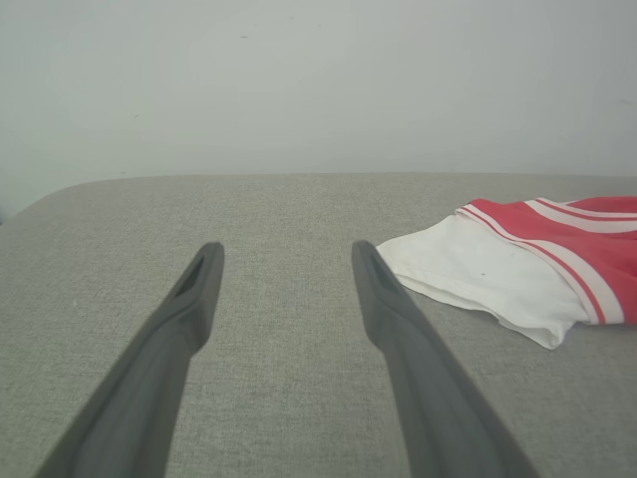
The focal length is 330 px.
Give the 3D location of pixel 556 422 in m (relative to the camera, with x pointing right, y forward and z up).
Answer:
(0.128, 0.179, -0.099)

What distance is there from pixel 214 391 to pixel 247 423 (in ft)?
0.09

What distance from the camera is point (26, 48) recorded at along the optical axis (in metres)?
0.48

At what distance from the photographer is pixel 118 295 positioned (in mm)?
243

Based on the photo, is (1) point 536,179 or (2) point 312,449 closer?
(2) point 312,449

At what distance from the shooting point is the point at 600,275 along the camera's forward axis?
0.22m

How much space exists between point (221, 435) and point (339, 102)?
20.32 inches

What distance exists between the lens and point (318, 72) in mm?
521

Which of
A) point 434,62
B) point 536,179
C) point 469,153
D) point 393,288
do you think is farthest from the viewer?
point 469,153

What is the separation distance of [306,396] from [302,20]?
51.5 cm

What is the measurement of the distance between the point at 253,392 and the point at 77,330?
0.450ft

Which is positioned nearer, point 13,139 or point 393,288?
point 393,288

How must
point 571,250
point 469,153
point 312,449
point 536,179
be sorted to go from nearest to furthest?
point 312,449
point 571,250
point 536,179
point 469,153

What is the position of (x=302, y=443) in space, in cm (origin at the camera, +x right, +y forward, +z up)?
(-0.9, 16.8, -10.6)

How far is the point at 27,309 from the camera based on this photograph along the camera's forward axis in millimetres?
233

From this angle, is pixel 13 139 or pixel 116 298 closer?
pixel 116 298

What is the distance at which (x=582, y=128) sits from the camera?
58.4cm

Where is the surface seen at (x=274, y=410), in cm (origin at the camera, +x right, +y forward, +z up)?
(-2.5, 17.9, -9.5)

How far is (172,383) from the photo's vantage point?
68 mm

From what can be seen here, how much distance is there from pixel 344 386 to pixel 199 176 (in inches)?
14.24

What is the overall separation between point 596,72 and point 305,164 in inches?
20.15

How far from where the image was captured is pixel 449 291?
0.779 ft

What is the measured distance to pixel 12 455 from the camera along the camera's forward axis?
15.6 cm
